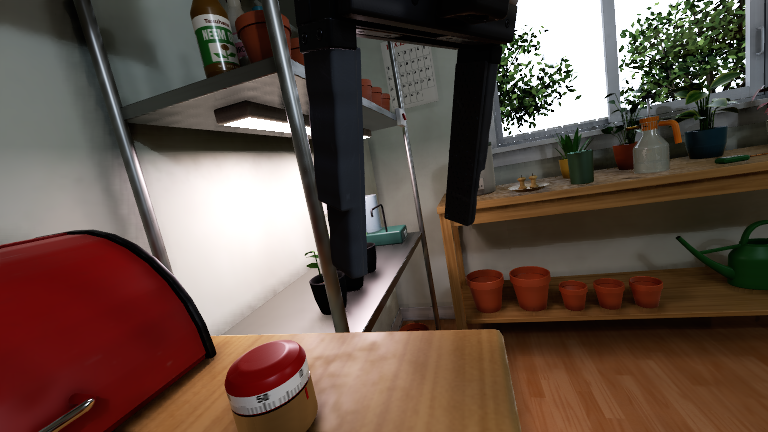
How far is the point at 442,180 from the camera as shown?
1.968m

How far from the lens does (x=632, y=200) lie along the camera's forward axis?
1261 mm

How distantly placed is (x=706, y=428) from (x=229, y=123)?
179.0cm

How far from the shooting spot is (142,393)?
30.1 centimetres

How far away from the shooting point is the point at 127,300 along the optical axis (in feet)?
1.061

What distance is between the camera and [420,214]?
4.445ft

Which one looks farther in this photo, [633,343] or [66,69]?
[633,343]

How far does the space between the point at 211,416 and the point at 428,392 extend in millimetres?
198

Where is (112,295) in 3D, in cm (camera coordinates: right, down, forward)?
(-28.3, 8.3, 31.7)

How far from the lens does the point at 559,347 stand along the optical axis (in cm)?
163.4

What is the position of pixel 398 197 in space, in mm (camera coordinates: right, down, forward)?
(99, -126, 2066)

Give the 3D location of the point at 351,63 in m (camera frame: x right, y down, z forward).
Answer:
(-0.014, -0.068, 0.135)

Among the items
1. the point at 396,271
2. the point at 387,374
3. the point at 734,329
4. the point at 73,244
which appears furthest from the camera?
the point at 734,329

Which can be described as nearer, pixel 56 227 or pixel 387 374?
pixel 387 374

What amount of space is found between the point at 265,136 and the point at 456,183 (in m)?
0.916

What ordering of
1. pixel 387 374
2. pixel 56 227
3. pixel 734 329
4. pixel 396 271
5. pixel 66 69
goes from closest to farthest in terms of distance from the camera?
pixel 387 374, pixel 56 227, pixel 66 69, pixel 396 271, pixel 734 329

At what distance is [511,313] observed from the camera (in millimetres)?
1546

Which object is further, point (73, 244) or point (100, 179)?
point (100, 179)

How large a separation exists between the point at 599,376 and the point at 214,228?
1701 millimetres

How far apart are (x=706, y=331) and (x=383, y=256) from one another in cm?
176.7

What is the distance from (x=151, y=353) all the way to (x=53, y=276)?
4.71 inches

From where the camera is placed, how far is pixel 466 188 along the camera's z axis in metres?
0.237

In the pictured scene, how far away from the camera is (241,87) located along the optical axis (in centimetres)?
49.4
